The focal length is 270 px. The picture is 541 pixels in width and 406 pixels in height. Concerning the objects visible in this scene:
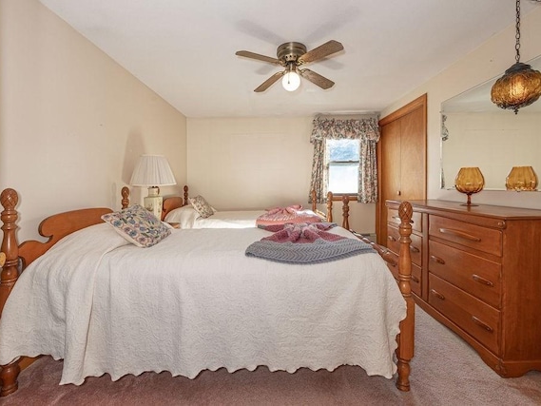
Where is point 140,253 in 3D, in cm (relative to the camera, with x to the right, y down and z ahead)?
(-80, 31, 168)

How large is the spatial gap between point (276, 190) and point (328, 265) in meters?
3.50

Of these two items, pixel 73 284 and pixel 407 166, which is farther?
pixel 407 166

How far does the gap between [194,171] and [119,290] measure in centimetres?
366

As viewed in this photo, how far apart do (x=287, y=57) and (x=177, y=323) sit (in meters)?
2.22

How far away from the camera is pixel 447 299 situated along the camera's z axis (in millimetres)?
2178

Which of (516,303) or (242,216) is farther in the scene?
(242,216)

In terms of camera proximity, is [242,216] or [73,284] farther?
[242,216]

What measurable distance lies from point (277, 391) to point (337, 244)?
923mm

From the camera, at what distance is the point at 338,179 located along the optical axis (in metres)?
4.95

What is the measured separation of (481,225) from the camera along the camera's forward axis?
5.96 feet

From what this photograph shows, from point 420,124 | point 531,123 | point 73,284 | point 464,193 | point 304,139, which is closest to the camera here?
point 73,284

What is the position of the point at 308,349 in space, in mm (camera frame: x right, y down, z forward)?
(210, 804, 1467)

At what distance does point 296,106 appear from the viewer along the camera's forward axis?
4195mm

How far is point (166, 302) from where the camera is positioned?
4.89 feet

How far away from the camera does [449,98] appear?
9.40 feet

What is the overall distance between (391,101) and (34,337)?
4680 millimetres

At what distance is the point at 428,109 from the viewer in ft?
10.8

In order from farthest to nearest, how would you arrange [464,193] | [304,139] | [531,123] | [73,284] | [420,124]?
[304,139]
[420,124]
[464,193]
[531,123]
[73,284]

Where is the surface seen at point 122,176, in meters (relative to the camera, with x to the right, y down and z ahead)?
(-1.56, -0.28, 2.86)

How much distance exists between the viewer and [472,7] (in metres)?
1.90

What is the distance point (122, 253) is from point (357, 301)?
1416 mm

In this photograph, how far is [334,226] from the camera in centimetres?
248
